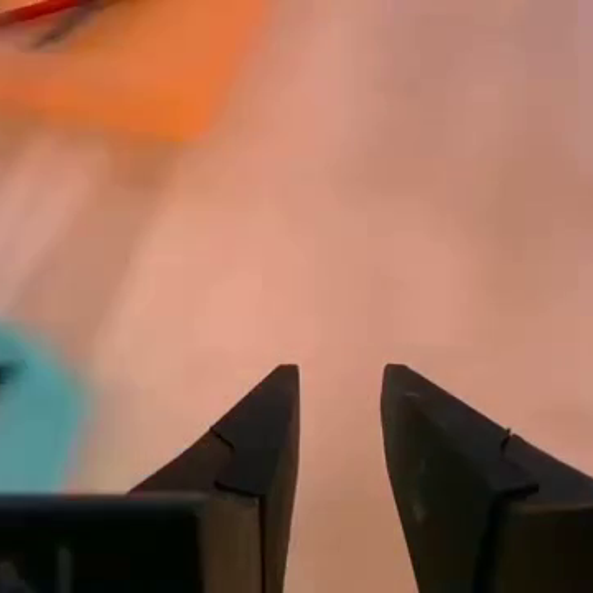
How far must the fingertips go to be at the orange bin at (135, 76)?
approximately 27.6cm
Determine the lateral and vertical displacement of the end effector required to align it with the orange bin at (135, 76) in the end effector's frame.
10.4cm left and 7.4cm up
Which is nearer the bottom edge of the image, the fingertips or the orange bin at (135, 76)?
the fingertips
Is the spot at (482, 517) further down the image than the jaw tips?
yes
